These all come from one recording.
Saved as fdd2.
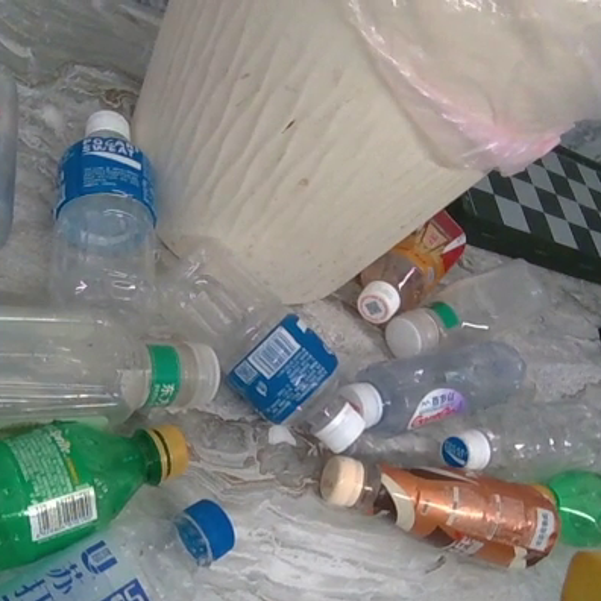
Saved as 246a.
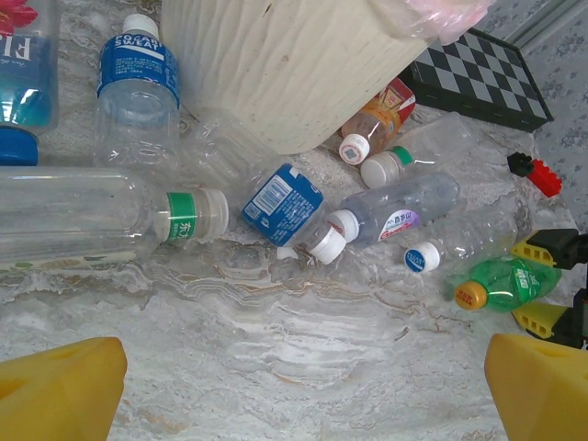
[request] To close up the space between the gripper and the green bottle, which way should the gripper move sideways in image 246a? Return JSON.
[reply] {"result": "right"}
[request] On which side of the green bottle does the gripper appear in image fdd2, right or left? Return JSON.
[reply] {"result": "right"}
